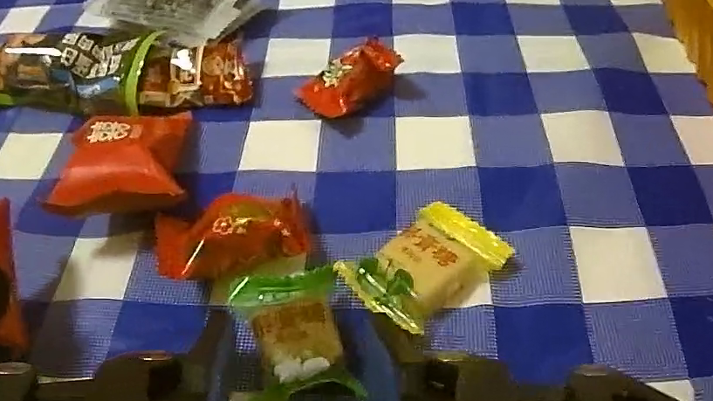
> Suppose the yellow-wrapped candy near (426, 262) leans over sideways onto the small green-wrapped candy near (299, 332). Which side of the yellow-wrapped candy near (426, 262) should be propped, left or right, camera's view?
left
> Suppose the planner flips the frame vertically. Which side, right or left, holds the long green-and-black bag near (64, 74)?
left
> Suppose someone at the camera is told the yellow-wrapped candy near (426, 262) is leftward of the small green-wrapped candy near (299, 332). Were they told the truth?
no
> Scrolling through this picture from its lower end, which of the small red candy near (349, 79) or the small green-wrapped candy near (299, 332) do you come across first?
the small green-wrapped candy
